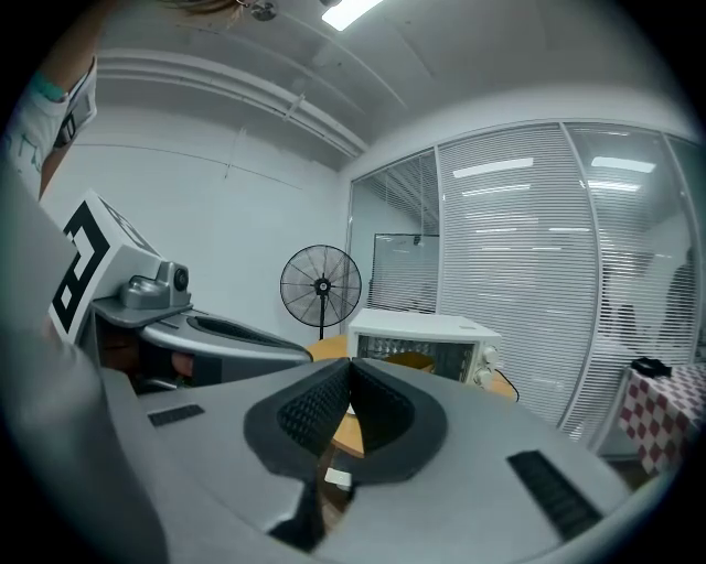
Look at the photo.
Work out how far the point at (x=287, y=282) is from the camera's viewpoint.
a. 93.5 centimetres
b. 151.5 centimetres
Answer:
b
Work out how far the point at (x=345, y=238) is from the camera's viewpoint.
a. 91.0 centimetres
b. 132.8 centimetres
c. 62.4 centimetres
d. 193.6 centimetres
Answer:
d
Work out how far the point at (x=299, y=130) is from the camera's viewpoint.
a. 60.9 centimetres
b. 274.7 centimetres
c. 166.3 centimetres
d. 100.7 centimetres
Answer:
c
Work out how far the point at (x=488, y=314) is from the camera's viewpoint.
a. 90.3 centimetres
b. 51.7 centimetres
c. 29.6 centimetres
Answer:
a
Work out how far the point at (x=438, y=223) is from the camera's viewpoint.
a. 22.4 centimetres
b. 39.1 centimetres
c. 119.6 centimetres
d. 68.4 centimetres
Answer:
c
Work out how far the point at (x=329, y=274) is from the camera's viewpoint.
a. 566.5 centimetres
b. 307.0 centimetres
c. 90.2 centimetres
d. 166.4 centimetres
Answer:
d
